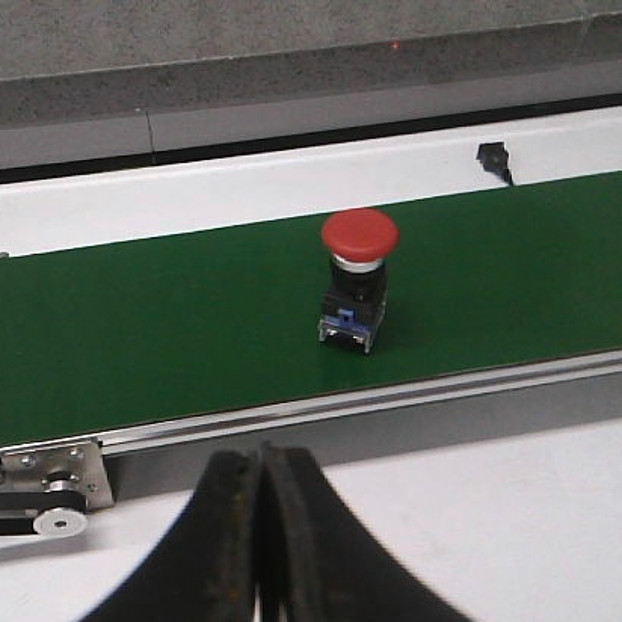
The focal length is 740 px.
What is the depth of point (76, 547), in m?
0.416
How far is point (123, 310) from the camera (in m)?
0.443
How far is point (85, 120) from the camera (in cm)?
61.6
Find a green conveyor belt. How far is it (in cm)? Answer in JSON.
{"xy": [132, 332], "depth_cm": 43.0}
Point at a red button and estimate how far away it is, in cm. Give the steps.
Pixel: (361, 234)
Edges: (322, 235), (399, 235)
Size in pixels = 399 - 322 = 77 px
True size ≈ 3.7 cm
Depth = focal length · true size / size in pixels = 740 · 3.7 / 77 = 35.6 cm
